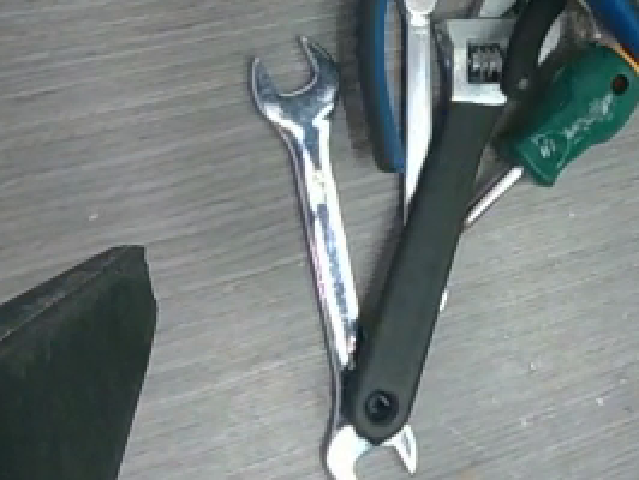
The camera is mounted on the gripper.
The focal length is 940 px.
Input: Give me the depth of the surface at x=114, y=159. In cm, please.
Output: It's 33.9 centimeters away.
Input: What depth would a depth sensor at the camera report for the surface at x=349, y=87 in cm?
Output: Depth: 35.3 centimeters.
Input: Looking at this photo, what's the depth of the surface at x=584, y=339 in cm?
Output: The surface at x=584, y=339 sits about 38.2 centimeters away.
Input: Looking at this photo, what's the depth of the surface at x=49, y=186 in cm?
Output: Maybe 33.5 centimeters.
